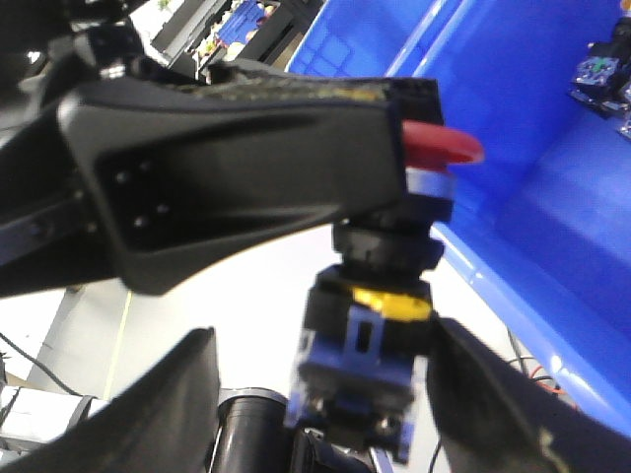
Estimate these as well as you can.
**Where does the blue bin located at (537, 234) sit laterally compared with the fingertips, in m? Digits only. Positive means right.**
0.200

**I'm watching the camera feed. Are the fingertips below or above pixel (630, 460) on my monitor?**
above

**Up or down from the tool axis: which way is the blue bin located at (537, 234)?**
down

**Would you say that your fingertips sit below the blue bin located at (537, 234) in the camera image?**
yes

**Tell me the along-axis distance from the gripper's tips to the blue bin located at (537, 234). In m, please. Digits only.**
0.318

